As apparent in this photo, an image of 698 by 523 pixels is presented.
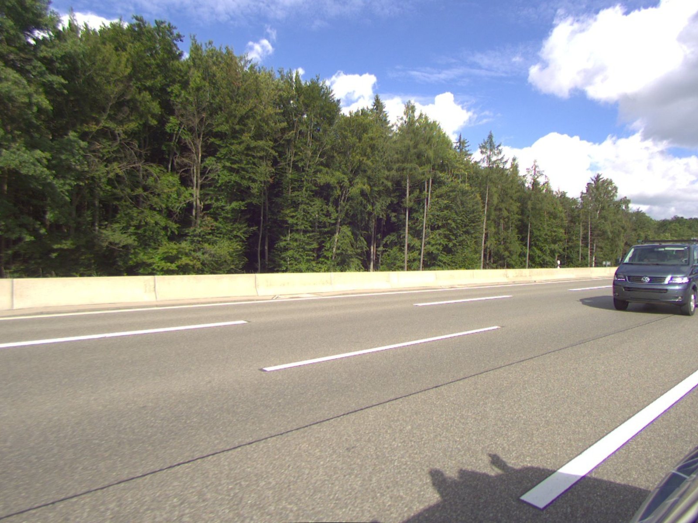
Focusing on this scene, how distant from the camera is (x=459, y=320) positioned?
10.2 metres

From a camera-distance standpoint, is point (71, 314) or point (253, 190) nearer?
point (71, 314)

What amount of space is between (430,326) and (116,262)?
30.3 metres

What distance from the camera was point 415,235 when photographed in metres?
70.9

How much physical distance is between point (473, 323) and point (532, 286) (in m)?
14.3

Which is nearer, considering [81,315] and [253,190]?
[81,315]

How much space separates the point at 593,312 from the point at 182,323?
414 inches

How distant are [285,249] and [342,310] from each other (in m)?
42.4

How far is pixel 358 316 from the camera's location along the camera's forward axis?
1071 centimetres

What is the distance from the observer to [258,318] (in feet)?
32.9

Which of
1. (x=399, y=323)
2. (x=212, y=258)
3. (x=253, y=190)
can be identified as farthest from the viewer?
(x=253, y=190)

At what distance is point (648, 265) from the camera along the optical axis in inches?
499

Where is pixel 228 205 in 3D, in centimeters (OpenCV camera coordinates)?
(-1175, -524, 4177)

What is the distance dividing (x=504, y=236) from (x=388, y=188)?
83.5 ft

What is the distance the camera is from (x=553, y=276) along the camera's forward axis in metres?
31.1

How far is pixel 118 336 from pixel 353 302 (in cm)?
754

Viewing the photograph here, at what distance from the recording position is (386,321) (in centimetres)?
988

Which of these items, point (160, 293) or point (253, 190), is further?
point (253, 190)

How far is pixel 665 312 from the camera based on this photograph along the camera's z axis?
480 inches

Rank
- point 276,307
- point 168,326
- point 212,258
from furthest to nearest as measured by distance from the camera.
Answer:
point 212,258 → point 276,307 → point 168,326

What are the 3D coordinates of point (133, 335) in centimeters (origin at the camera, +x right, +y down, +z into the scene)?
(-397, 130, 786)

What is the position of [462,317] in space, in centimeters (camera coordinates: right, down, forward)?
(276, 132, 1066)

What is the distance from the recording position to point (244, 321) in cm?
961
